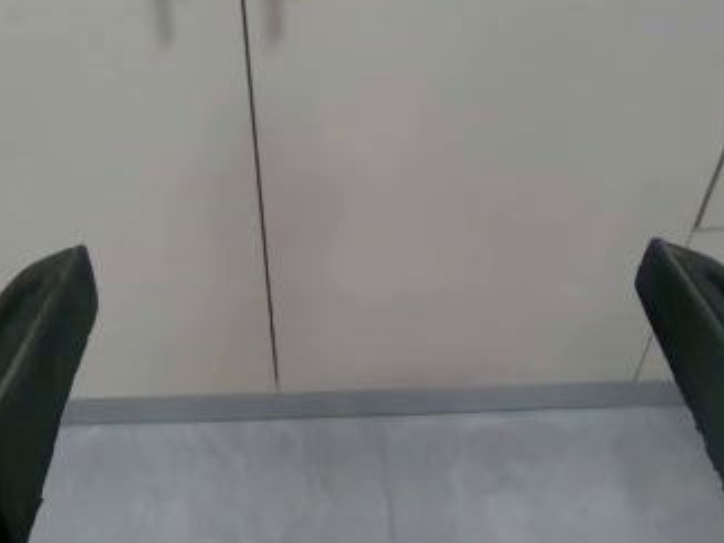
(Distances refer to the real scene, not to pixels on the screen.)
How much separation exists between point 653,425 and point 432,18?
0.65m

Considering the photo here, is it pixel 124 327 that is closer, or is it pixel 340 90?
pixel 340 90

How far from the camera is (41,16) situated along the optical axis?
1.782 ft

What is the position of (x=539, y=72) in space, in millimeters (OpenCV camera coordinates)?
(143, -164, 617)

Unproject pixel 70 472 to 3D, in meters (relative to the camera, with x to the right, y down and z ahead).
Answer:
(-0.364, 0.249, 0.865)

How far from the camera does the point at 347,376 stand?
0.83 m

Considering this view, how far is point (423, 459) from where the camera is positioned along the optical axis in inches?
35.71

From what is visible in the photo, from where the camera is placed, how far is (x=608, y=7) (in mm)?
588

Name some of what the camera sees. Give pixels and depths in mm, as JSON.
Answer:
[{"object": "double cabinet doors", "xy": [253, 137], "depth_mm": 627}]

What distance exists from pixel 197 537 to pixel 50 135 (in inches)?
18.57

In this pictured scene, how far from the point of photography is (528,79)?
24.41 inches

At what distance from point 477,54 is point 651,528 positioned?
23.01 inches

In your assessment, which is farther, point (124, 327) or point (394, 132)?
point (124, 327)

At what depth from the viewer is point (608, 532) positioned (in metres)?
0.84

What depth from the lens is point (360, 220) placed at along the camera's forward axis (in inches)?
27.29

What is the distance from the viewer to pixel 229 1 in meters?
0.55

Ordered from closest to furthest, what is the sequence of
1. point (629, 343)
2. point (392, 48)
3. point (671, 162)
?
point (392, 48) → point (671, 162) → point (629, 343)

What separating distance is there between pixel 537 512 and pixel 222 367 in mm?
406
